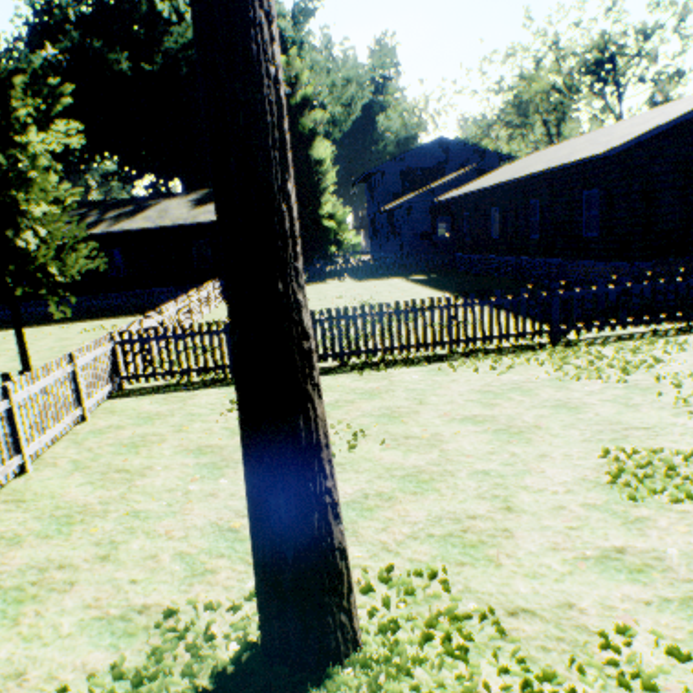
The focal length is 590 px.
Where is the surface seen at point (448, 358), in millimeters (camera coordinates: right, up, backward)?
(2212, -305, -13016)

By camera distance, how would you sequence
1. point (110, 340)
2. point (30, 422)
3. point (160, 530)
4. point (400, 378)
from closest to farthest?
1. point (160, 530)
2. point (30, 422)
3. point (400, 378)
4. point (110, 340)

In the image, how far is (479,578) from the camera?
471cm

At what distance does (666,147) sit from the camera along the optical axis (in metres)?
18.8

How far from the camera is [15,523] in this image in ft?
21.2

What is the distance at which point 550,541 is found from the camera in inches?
204

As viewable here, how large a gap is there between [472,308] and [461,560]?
914 cm

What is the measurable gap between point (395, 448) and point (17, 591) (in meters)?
4.62

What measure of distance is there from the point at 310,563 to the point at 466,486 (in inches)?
126

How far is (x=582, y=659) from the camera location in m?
3.74

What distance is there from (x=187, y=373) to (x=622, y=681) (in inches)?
435

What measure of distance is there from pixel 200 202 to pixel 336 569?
34.7 m

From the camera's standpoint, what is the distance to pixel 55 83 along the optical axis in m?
13.3

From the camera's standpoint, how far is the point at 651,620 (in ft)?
13.3

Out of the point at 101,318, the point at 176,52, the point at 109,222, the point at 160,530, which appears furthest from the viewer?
the point at 176,52

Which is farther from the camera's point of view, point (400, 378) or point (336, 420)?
point (400, 378)

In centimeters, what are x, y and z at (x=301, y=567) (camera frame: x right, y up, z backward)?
(-29, -141, -363)

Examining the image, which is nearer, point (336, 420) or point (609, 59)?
point (336, 420)

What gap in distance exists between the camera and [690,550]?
4.87 m

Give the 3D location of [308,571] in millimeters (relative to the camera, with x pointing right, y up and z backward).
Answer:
(-245, -1437, -3645)

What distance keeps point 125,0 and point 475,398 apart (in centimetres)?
5194

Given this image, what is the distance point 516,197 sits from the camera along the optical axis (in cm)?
2832

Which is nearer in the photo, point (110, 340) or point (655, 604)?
point (655, 604)
